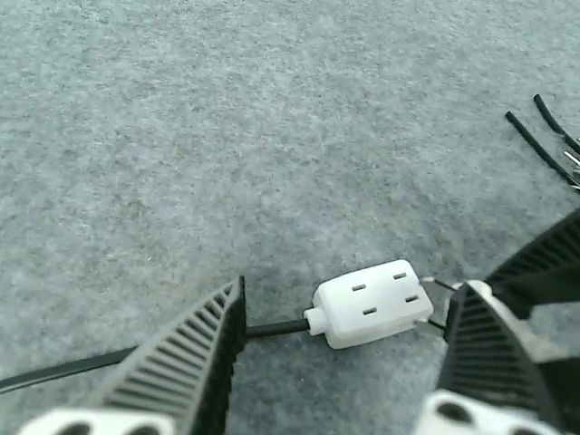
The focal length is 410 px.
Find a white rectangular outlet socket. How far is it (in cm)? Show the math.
Pixel: (371, 302)
Edges: (309, 324), (422, 287)
Span in pixels = √((422 - 309)² + (324 - 287)²) = 119 px
Real span ≈ 4.7 cm
Depth = focal length × real span / span in pixels = 410 × 4.7 / 119 = 16.2 cm
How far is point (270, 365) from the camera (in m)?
0.158
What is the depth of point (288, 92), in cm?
22.6
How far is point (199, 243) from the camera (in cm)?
17.7
